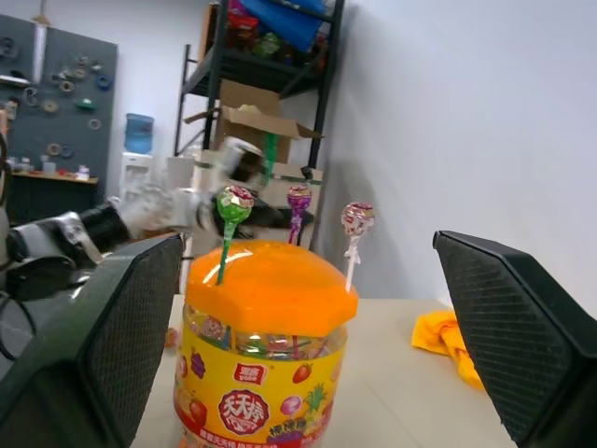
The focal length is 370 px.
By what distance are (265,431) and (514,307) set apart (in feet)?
0.910

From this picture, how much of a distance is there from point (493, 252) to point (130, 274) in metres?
0.073

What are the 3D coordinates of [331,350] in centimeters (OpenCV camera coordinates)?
(3.3, 10.3, 29.8)

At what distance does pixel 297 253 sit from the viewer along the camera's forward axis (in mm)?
336

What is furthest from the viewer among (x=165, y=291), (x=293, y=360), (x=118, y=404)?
(x=293, y=360)

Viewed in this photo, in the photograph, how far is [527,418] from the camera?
2.55 inches

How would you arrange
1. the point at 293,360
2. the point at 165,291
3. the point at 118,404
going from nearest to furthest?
the point at 118,404, the point at 165,291, the point at 293,360

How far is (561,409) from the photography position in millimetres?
59

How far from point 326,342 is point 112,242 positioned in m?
0.290

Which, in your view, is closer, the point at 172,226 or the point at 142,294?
the point at 142,294

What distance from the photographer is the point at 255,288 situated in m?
0.287

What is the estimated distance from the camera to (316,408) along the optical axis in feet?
1.001

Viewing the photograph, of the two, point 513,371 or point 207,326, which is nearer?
point 513,371

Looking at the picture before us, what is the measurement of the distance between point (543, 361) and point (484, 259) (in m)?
0.023

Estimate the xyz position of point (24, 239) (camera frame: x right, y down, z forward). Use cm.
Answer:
(-27.9, 1.7, 38.1)

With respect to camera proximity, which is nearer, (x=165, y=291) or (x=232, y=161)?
(x=165, y=291)

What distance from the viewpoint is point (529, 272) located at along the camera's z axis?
7.0 centimetres

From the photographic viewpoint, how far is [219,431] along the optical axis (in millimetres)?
297

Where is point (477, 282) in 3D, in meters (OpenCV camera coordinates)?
(0.041, 0.013, 0.081)

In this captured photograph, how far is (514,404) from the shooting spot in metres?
0.068

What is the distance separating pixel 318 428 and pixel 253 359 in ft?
0.314

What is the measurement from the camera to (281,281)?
293mm
